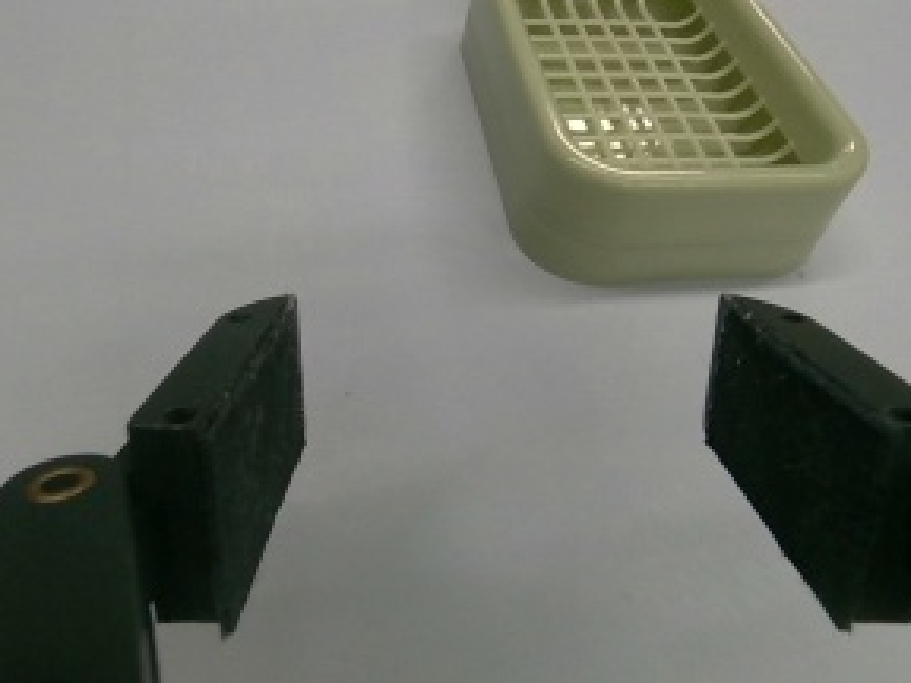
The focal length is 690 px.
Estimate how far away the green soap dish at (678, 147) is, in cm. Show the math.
True span ~ 9.6 cm
Opposite edges: (479, 109), (839, 109)
Apparent span = 839 - 479 = 360 px
Distance = focal length * true span / apparent span = 690 * 9.6 / 360 = 18.4 cm
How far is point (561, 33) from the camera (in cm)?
22.5
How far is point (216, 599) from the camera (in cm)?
6.9
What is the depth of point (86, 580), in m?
0.053
